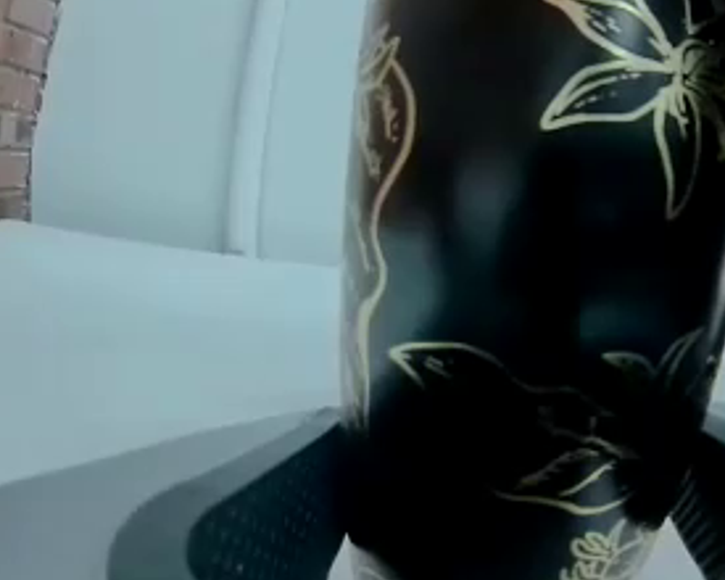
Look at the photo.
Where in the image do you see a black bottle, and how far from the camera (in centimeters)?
column 552, row 162, 5.1 cm
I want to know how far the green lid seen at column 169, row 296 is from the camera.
I don't see a green lid.
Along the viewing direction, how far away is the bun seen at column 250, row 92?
I can't see the bun here.
